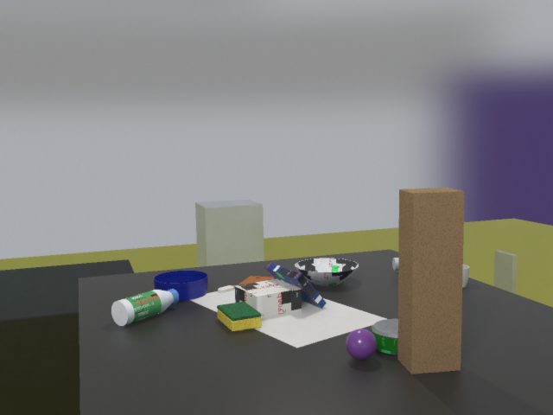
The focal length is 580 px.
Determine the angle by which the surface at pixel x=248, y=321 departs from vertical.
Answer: Around 1°.
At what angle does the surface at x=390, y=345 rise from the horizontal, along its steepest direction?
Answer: Around 90°.
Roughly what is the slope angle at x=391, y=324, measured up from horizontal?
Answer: Around 0°.
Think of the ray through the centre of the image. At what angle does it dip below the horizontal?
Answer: Around 7°.
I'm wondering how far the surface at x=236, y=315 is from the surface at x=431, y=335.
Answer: Around 354 mm.
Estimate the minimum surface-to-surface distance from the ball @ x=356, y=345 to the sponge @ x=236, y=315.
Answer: Around 194 mm.
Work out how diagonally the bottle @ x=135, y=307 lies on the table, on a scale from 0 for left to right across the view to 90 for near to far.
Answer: Around 54°.
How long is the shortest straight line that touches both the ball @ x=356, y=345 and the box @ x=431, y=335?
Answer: Around 32 mm.
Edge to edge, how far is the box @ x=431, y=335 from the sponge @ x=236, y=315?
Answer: Around 262 mm.
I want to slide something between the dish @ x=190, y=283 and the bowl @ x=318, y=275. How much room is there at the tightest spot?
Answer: Around 200 mm.
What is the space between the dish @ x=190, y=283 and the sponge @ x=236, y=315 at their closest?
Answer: Around 142 mm.
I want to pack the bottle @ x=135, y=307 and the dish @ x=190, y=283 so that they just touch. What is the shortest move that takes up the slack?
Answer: Around 33 mm.
